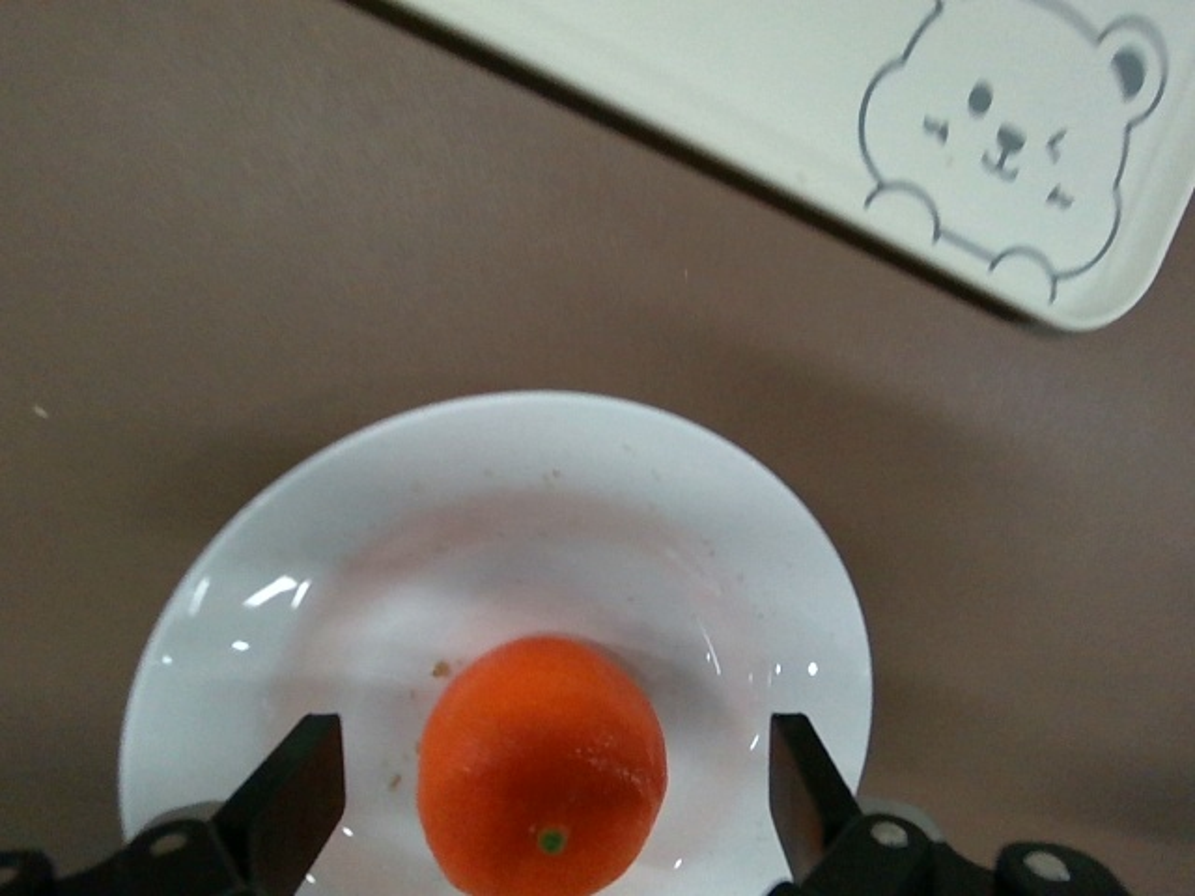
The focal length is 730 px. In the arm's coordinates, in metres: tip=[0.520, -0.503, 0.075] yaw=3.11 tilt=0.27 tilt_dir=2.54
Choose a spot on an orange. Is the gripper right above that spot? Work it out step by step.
Orange: pixel (542, 766)
Spot straight below the gripper: (520, 600)
Gap right in the image ≈ -0.002 m
Gap up in the image ≈ -0.023 m
Image right, in the arm's axes = (cos(yaw), sin(yaw)) = (cos(3.11), sin(3.11)) = (-1.000, 0.032)
Image up, in the arm's axes = (-sin(yaw), cos(yaw)) = (-0.032, -1.000)
Move = gap right * image right + gap up * image up = -0.002 * (-1.000, 0.032) + (-0.023) * (-0.032, -1.000) = (0.003, 0.023) m
Goal = tip + move = (0.520, -0.503) + (0.003, 0.023) = (0.523, -0.480) m
Distance to move = sqrt(0.003^2 + 0.023^2) = 0.023 m
Lined up (within 0.02 m)? 0.023 >= 0.02, so no
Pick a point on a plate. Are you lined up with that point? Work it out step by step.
Plate: pixel (561, 486)
Spot straight below the gripper: (520, 600)
Gap right in the image ≈ 0.012 m
Gap up in the image ≈ 0.040 m
Image right, in the arm's axes = (cos(yaw), sin(yaw)) = (cos(3.11), sin(3.11)) = (-1.000, 0.032)
Image up, in the arm's axes = (-sin(yaw), cos(yaw)) = (-0.032, -1.000)
Move = gap right * image right + gap up * image up = 0.012 * (-1.000, 0.032) + 0.040 * (-0.032, -1.000) = (-0.013, -0.040) m
Goal = tip + move = (0.520, -0.503) + (-0.013, -0.040) = (0.507, -0.543) m
Distance to move = sqrt((-0.013)^2 + (-0.040)^2) = 0.042 m
Lined up (within 0.02 m)? 0.042 >= 0.02, so no
